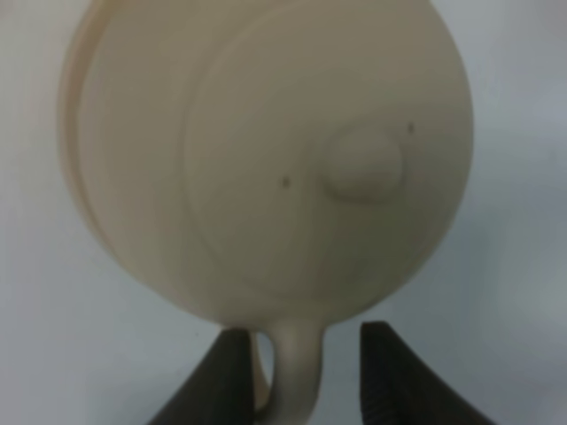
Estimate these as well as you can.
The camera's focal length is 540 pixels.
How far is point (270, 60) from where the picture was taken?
About 118 millimeters
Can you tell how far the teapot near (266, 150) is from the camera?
About 117 millimeters
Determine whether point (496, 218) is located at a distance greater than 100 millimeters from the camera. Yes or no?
Yes
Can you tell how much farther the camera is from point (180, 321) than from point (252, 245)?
About 55 millimeters
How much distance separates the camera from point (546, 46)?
About 189 millimeters
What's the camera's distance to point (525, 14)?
About 184 millimeters
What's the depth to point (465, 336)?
About 207 millimeters
